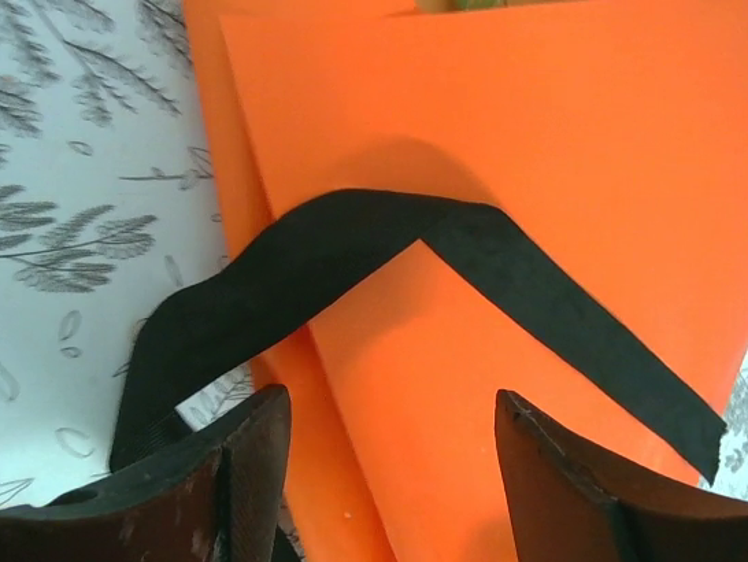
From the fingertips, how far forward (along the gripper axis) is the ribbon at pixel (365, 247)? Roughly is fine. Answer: roughly 3 centimetres
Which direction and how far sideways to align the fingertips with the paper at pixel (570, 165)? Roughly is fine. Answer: right by 7 centimetres
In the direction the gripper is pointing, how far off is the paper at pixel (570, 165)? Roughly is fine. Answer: roughly 9 centimetres
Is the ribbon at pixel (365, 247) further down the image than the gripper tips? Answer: no
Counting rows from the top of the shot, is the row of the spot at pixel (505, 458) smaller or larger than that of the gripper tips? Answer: larger
